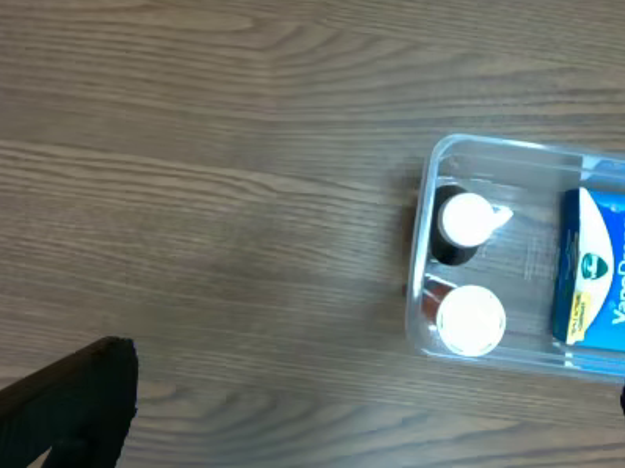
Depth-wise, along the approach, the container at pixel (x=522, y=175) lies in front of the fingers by 25.8 cm.
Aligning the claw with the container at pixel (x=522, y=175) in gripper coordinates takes 10.3 cm to the right and 8.0 cm down.
